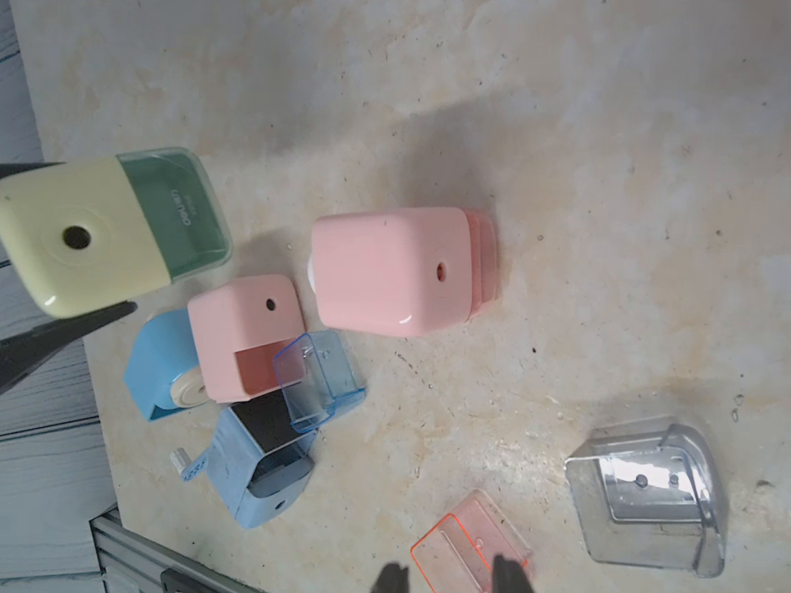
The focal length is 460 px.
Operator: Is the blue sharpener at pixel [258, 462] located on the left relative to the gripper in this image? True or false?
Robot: True
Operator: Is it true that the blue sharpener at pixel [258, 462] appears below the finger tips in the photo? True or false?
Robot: False
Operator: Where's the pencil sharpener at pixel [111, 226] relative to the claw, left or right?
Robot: Left
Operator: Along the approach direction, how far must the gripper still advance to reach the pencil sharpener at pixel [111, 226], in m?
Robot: 0.116 meters
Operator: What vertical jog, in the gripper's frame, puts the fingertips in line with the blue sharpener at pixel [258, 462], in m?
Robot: 0.169 meters down
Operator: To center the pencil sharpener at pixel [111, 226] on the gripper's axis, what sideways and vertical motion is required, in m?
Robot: 0.138 meters left; 0.033 meters up
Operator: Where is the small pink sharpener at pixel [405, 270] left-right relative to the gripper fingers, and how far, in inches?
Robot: 0.9 inches left
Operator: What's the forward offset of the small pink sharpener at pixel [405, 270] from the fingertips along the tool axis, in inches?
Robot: 4.7 inches
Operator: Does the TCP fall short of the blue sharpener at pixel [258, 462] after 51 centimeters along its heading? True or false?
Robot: False
